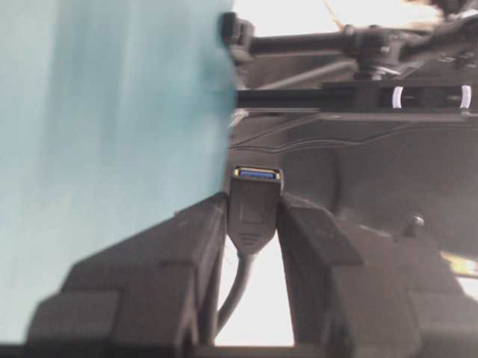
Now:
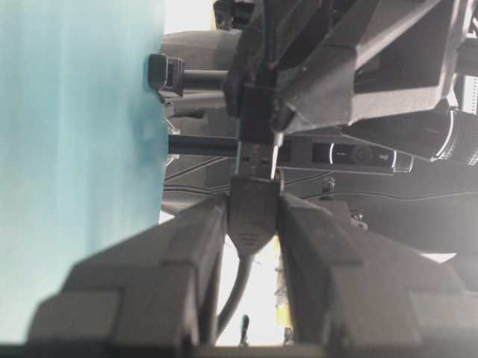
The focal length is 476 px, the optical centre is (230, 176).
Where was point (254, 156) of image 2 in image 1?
moved
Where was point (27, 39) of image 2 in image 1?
out of view
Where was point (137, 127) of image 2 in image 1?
[206, 76]
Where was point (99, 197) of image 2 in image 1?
[164, 126]
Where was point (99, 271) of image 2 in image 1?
on the gripper
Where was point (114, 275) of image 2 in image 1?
on the gripper
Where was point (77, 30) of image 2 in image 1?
out of view
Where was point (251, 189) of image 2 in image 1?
moved
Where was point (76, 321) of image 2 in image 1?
on the gripper
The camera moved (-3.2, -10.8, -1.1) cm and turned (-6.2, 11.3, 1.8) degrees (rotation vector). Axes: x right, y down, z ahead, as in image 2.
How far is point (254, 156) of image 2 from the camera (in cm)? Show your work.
In image 1: it moved, so can't triangulate
Depth by eye ≈ 15.8 cm
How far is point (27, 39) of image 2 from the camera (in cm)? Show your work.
In image 1: out of view, so can't triangulate
Depth by eye ≈ 30.6 cm
